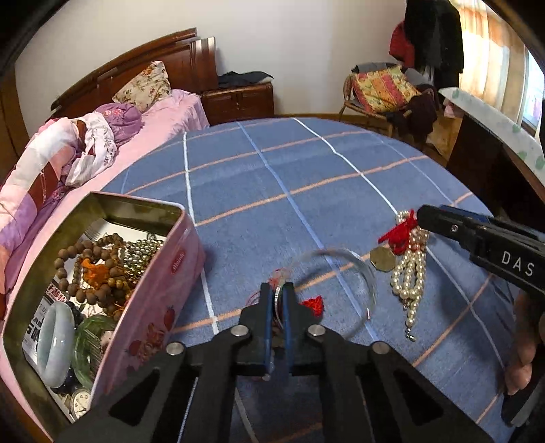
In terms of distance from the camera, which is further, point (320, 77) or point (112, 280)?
point (320, 77)

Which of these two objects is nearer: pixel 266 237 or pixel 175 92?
pixel 266 237

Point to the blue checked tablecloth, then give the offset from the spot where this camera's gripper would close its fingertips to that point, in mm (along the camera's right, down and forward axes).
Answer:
(273,177), offset (-1, -95, 83)

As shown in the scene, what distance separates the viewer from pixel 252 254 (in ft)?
0.52

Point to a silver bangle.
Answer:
(370, 290)

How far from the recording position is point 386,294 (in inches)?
5.10

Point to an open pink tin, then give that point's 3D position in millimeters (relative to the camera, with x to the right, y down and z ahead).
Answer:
[164,279], at (-64, 26, 107)

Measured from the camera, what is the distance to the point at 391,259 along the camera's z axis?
0.482 feet

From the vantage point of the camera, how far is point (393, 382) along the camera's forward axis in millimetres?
46

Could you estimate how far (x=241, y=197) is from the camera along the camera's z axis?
0.20m

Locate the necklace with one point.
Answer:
(410, 273)

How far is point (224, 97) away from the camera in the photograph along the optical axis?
1.25m

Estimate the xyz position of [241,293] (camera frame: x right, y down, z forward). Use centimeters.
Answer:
(-2.2, 4.0, 13.8)

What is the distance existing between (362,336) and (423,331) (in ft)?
0.16

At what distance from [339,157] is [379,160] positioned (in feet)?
0.18

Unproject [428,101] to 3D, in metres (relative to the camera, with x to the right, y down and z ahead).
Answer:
(0.878, -0.765, 0.762)

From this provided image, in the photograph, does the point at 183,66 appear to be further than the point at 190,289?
Yes

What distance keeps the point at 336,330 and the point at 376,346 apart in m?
0.06

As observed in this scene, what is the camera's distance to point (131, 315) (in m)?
0.08

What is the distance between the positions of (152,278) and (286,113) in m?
2.08

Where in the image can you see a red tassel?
(313,304)

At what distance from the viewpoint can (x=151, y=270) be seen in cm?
9.6
